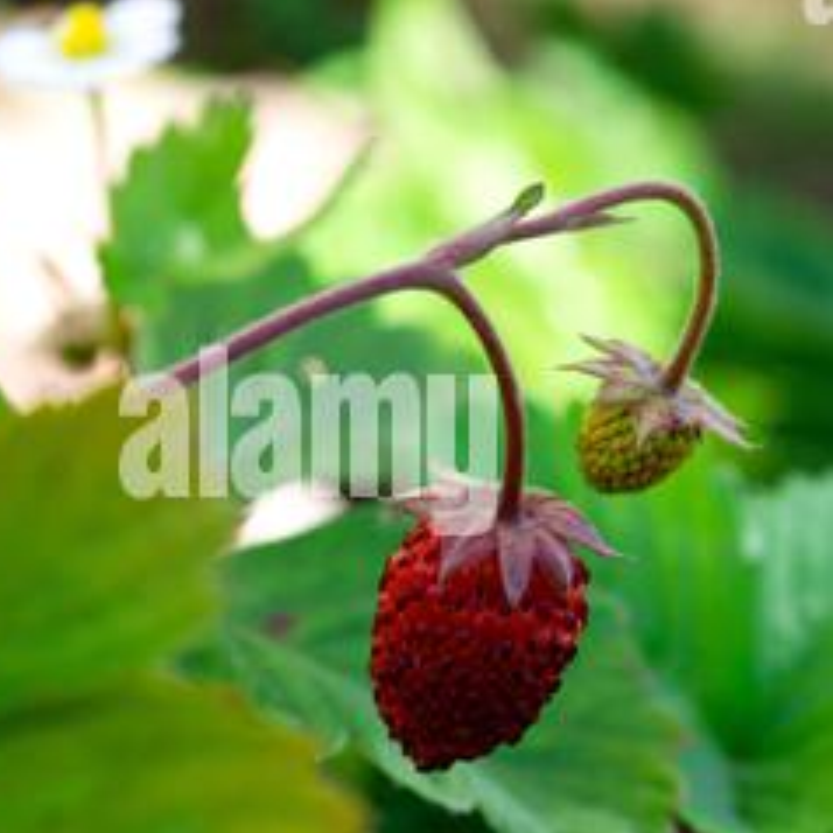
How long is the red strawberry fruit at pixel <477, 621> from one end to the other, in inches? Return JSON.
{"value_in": 0.7}
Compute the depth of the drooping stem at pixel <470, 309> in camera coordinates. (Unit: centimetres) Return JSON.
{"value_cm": 23.4}
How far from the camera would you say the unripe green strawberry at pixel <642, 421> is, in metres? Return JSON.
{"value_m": 0.258}
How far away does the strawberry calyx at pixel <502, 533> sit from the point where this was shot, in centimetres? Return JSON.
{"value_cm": 24.8}
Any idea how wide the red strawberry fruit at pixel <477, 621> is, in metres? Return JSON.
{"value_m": 0.012}
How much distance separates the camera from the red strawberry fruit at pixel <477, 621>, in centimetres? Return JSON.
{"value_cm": 24.6}
